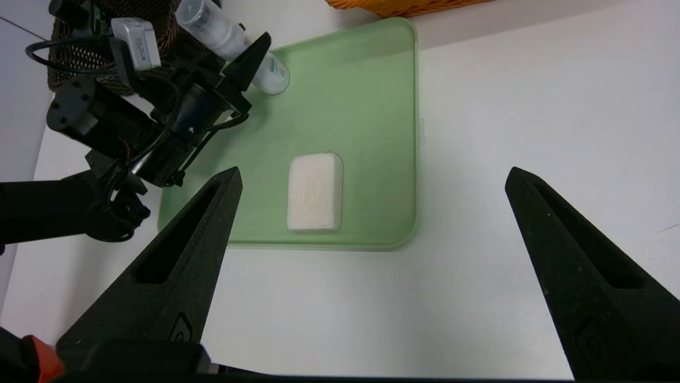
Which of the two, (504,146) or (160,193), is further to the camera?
(160,193)

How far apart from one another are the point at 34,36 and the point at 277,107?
0.663 metres

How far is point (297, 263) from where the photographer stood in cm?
40.1

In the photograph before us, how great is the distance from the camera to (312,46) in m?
0.461

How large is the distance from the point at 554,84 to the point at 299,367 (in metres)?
0.387

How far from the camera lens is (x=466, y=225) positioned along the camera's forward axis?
331mm

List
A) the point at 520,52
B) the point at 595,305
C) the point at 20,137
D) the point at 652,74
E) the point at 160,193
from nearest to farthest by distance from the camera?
1. the point at 595,305
2. the point at 652,74
3. the point at 520,52
4. the point at 160,193
5. the point at 20,137

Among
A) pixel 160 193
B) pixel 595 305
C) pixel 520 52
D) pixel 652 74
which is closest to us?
pixel 595 305

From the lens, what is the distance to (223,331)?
0.425 meters

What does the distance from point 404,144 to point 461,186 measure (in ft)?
0.251

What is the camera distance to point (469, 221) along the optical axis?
0.331m

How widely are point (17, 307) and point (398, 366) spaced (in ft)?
2.357

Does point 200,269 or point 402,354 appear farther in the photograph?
point 402,354

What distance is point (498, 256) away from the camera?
31.4cm

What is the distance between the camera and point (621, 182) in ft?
0.939

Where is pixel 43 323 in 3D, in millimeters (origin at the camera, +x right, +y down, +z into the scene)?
(-513, 222, 586)

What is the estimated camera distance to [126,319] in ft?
0.206

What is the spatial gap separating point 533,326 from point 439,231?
113 millimetres

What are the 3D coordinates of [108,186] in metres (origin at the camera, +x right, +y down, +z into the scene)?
(-0.240, -0.008, 0.350)

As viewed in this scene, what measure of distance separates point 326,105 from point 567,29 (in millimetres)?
263

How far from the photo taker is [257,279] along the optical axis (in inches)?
16.52

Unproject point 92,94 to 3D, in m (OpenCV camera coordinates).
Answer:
(-0.224, -0.089, 0.306)
